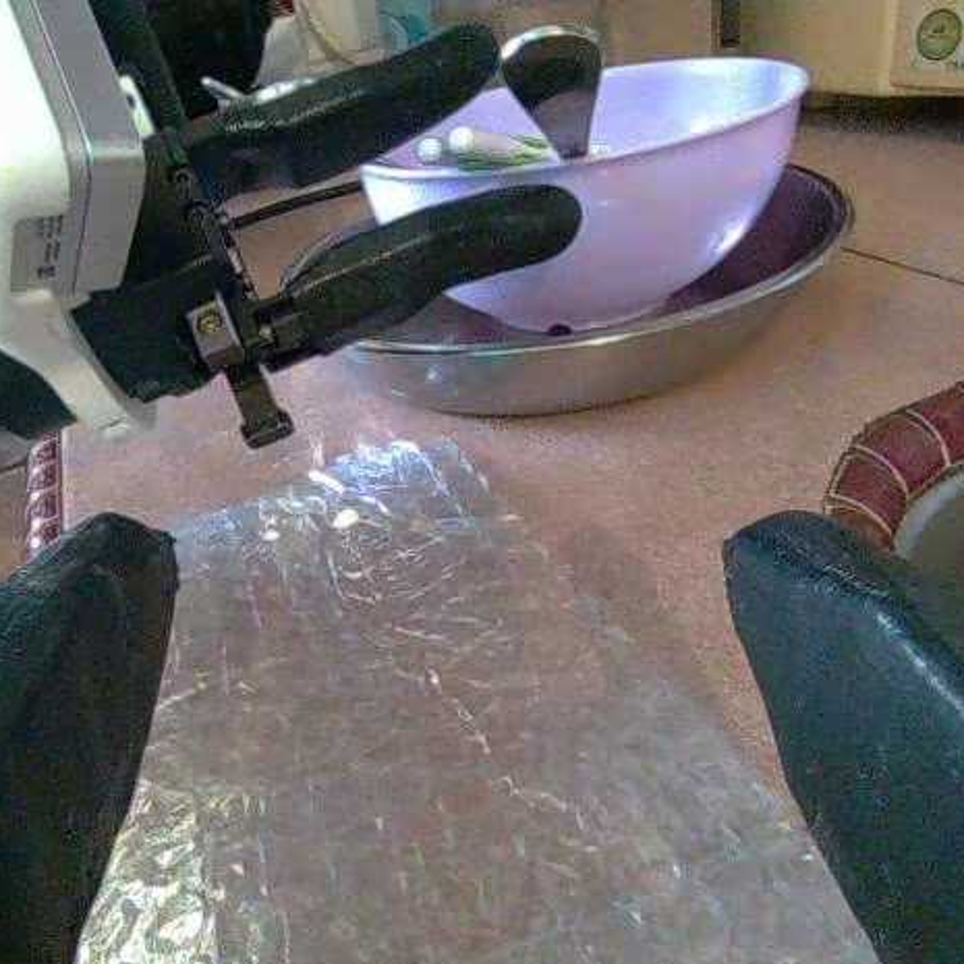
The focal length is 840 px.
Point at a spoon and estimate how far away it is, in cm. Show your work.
Pixel: (550, 63)
Endpoints: (513, 92), (596, 92)
Span in the image = 596 − 513 = 83 px
True span ≈ 2.2 cm
Depth = focal length × true span ÷ span in the image = 840 × 2.2 ÷ 83 = 22.3 cm
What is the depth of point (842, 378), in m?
0.230
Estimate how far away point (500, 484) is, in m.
0.223
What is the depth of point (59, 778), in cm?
6.7
